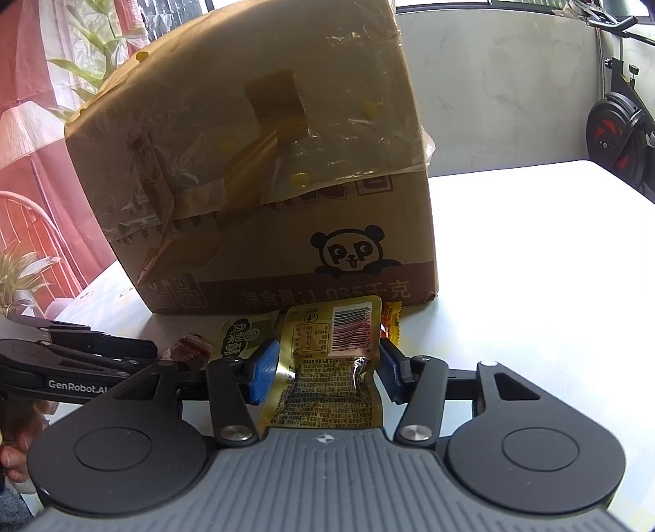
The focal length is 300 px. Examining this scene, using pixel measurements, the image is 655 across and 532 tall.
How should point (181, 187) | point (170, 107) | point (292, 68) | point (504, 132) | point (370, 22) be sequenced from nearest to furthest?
point (370, 22) < point (292, 68) < point (170, 107) < point (181, 187) < point (504, 132)

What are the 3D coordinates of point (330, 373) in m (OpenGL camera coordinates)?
(0.002, -0.046, -0.131)

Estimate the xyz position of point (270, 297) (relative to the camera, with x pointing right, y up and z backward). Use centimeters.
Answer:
(-4.3, -2.0, -23.4)

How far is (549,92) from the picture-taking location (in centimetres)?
106.1

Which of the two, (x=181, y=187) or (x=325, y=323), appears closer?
(x=325, y=323)

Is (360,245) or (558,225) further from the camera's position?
(558,225)

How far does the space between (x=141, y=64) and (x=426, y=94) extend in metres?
1.425

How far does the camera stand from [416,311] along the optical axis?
0.202 metres

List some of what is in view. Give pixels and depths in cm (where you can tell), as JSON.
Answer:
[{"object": "gold foil packet", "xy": [331, 364], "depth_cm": 13.5}, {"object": "green packet", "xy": [241, 339], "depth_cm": 19.9}, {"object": "exercise bike", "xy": [618, 135]}, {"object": "orange packet", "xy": [391, 318], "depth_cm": 19.3}]

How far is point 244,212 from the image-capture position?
0.590 ft

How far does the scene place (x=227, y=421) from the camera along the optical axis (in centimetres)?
6.1

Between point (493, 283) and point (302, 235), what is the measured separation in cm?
14.1

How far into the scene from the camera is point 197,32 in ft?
0.404

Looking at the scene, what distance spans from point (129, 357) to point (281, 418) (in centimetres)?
17.2

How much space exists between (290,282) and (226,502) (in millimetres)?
185

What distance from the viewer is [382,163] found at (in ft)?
0.504

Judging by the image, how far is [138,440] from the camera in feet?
0.155

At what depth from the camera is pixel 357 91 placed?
0.441 ft
